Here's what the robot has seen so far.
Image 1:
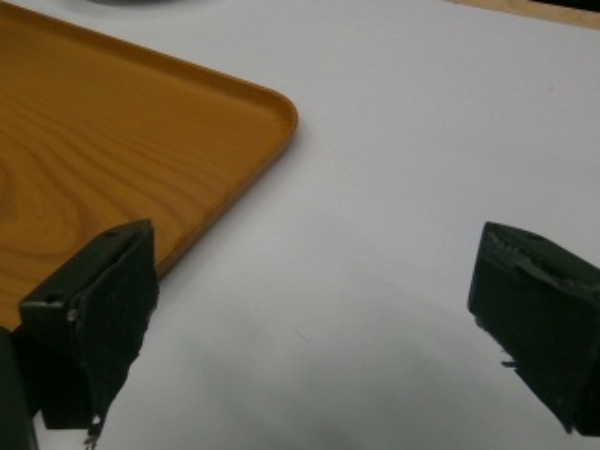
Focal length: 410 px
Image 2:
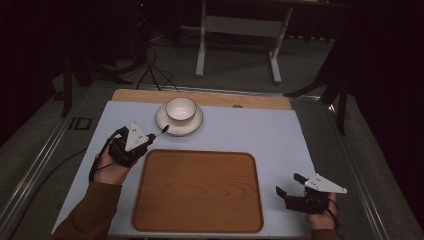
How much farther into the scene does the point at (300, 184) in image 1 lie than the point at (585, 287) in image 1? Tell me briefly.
Roughly 0.147 metres.

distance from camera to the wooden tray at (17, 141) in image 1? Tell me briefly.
I'd estimate 0.227 metres.

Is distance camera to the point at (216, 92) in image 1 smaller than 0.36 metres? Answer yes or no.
yes

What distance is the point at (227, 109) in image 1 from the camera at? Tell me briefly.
About 0.252 metres.

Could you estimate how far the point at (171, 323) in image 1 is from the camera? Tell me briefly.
Estimated at 0.160 metres.

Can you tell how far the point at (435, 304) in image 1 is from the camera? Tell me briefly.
The depth is 0.171 metres.

